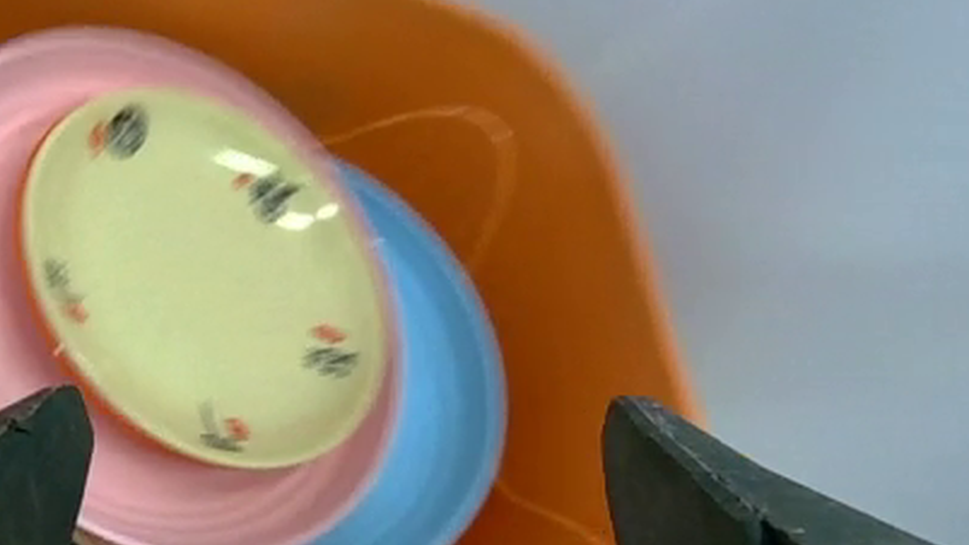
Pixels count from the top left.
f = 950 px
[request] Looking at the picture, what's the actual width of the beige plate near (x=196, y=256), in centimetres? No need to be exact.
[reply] The beige plate near (x=196, y=256): about 15 centimetres.
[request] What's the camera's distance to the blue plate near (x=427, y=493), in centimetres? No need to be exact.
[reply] The depth is 37 centimetres.
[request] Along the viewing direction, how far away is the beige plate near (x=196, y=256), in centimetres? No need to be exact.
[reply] Around 36 centimetres.
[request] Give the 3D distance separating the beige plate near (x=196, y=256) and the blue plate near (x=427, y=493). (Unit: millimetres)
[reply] The distance is about 128 millimetres.
